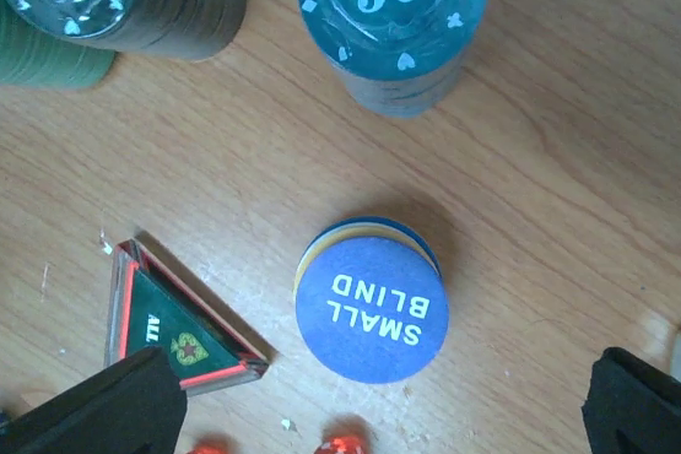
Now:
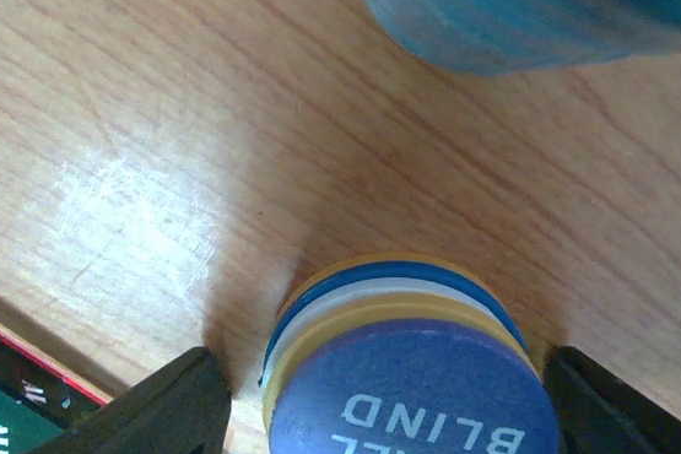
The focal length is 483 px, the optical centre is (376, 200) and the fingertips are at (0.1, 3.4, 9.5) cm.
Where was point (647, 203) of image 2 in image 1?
[503, 184]
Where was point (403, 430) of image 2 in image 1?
[363, 297]
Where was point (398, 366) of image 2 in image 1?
[359, 257]
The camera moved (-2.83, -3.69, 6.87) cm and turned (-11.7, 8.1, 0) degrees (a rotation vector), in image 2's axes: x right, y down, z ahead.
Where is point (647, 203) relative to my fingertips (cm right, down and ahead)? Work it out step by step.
Same point in image 1: (503, 184)
Lens distortion: small
Corrected for the turn = (503, 184) rotated by (11.7, -8.1, 0) degrees = (434, 85)
Parallax in x = 434 - 647 = -213 px
Pixels from centre = 434 - 376 = 58 px
Depth = (focal length * move right - pixels from centre * move ahead) / parallax = (483 * (-2.83) - 58 * 6.87) / (-213) = (-1366.89 - 398.46) / (-213) = -1765.35 / (-213) = 8.3 cm
Right of the camera = (x - centre x) * depth / focal length = (647 - 376) * 8.3 / 483 = 4.7 cm
Down from the camera = (y - centre y) * depth / focal length = (203 - 200) * 8.3 / 483 = 0.1 cm
Offset = (right, down, depth) - fingertips = (4.7, 0.1, 8.3) - (0.1, 3.4, 9.5) = (4.6, -3.3, -1.2) cm
Between the fingers? no
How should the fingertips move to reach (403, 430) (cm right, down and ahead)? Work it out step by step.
Same point in image 1: (363, 297)
Lens distortion: small
Corrected for the turn = (363, 297) rotated by (11.7, -8.1, 0) degrees = (295, 198)
Parallax in y = 198 - 430 = -232 px
Pixels from centre = 198 - 200 = -2 px
Depth = (focal length * move down - pixels from centre * move ahead) / parallax = (483 * (-3.69) - (-2) * 6.87) / (-232) = (-1782.27 - (-13.74)) / (-232) = -1768.53 / (-232) = 7.6 cm
Right of the camera = (x - centre x) * depth / focal length = (403 - 376) * 7.6 / 483 = 0.4 cm
Down from the camera = (y - centre y) * depth / focal length = (430 - 200) * 7.6 / 483 = 3.6 cm
Offset = (right, down, depth) - fingertips = (0.4, 3.6, 7.6) - (0.1, 3.4, 9.5) = (0.3, 0.2, -1.9) cm
Between the fingers? yes
